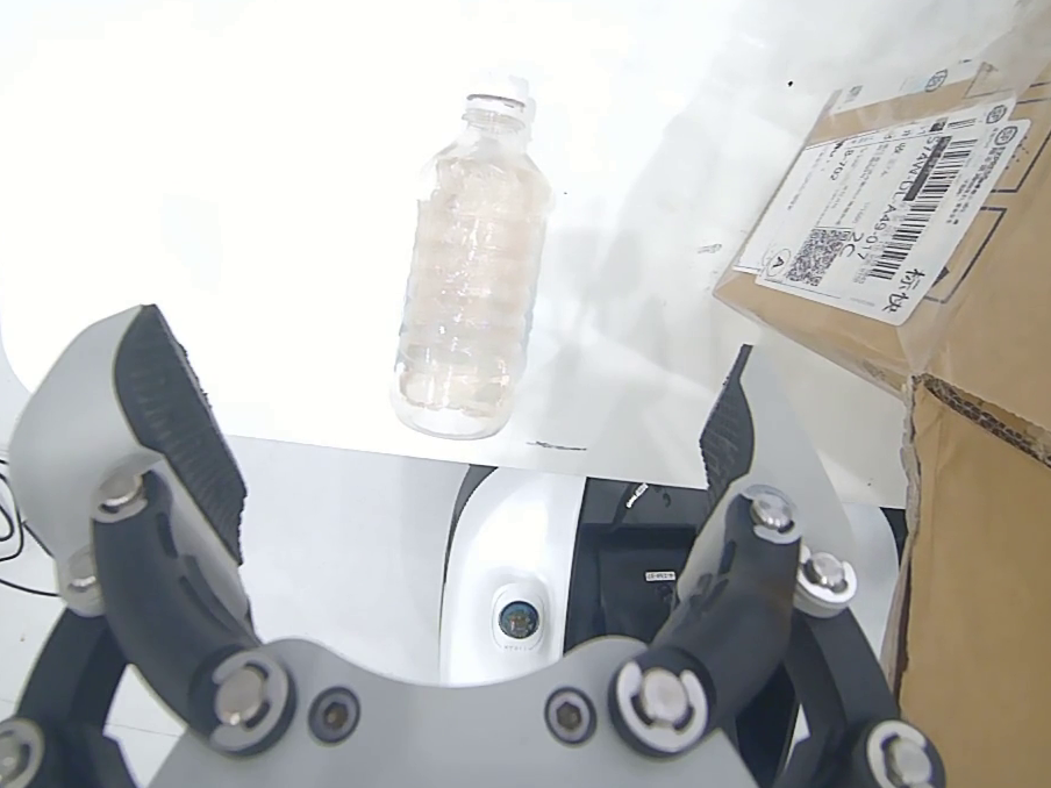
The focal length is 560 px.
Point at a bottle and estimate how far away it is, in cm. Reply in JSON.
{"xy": [481, 201], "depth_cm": 27.0}
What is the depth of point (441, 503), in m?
1.04
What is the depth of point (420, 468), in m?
1.03
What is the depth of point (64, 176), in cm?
32.3
